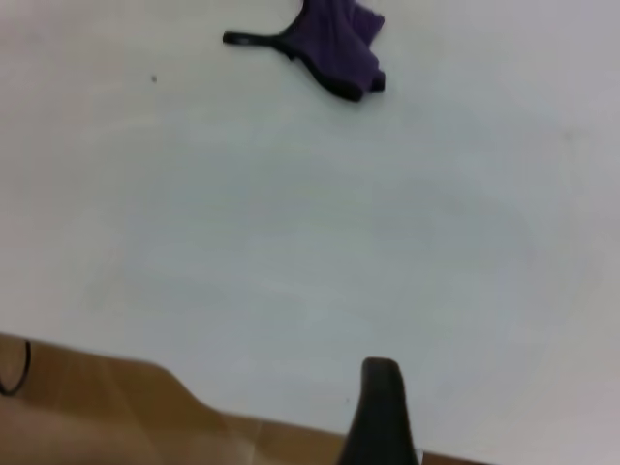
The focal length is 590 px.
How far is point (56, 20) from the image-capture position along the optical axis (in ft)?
1.829

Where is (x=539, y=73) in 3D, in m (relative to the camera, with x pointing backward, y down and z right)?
(-0.545, -0.151, 0.215)

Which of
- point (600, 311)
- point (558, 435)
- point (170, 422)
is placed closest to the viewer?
point (558, 435)

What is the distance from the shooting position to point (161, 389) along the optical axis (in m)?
0.518

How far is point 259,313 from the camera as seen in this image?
1.520ft

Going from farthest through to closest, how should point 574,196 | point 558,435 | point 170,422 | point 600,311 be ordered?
point 170,422, point 574,196, point 600,311, point 558,435

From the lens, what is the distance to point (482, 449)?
430 millimetres

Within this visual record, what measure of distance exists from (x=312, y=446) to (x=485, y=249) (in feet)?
0.748

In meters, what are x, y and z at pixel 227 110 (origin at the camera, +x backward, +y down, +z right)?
(-0.527, -0.113, -0.069)

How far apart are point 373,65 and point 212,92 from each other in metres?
0.147

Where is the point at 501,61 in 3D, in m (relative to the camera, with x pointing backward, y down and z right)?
(-0.549, -0.163, 0.181)

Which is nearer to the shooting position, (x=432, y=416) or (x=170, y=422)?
(x=432, y=416)

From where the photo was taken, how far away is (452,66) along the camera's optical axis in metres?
0.546

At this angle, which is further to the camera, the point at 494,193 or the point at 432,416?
the point at 494,193

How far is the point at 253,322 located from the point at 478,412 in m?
0.181

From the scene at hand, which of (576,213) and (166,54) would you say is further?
(166,54)

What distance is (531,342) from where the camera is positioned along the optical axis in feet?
1.503

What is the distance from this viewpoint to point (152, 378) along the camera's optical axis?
503 millimetres

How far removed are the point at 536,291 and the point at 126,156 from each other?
1.174 feet

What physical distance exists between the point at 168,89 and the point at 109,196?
113mm

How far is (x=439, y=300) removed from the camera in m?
0.469

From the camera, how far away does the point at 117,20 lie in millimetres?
558

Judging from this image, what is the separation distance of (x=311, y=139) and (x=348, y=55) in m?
0.086
